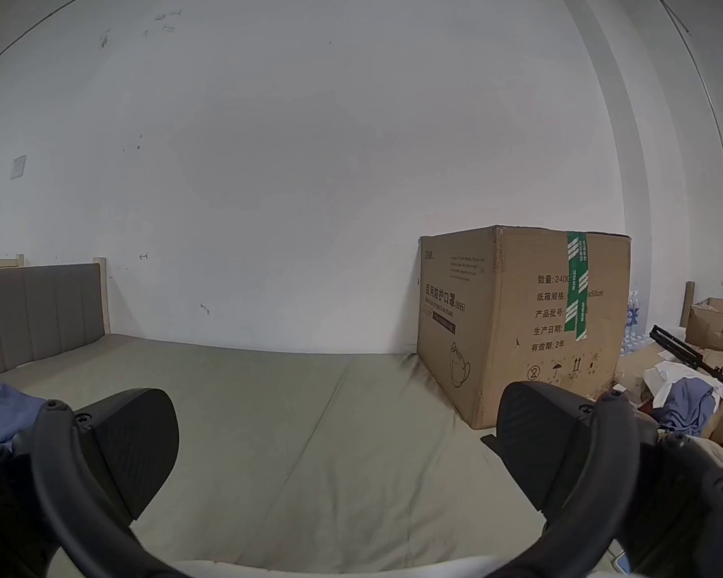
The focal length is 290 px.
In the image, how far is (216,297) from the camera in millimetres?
1129

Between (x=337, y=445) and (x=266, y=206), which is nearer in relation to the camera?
(x=337, y=445)

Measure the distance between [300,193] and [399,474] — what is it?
40.51 inches

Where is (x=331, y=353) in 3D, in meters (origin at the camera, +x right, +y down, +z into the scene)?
(-0.121, 0.273, 1.199)

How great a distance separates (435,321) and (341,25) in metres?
1.440

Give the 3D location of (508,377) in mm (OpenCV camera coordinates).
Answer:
(357, 221, 628)

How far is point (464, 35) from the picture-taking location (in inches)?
41.77

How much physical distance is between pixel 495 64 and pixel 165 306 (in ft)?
6.734

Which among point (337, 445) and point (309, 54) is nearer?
point (337, 445)

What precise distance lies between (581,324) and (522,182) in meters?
0.842

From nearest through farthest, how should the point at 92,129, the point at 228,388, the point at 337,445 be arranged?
the point at 337,445, the point at 228,388, the point at 92,129

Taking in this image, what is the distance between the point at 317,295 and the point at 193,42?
1.495 m

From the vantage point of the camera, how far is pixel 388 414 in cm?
72.4

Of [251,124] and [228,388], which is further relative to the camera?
[251,124]

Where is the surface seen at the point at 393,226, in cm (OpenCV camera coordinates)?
(13.3, -25.6, 116.4)

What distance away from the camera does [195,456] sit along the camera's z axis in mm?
461

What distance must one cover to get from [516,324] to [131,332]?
5.131ft

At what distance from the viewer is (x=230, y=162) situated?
1.061 meters

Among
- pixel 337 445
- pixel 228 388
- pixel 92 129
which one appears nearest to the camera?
pixel 337 445

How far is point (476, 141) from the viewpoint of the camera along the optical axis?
3.759 feet

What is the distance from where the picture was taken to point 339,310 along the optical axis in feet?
3.892

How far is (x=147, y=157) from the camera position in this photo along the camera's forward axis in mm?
1007

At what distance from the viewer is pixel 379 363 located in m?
1.098
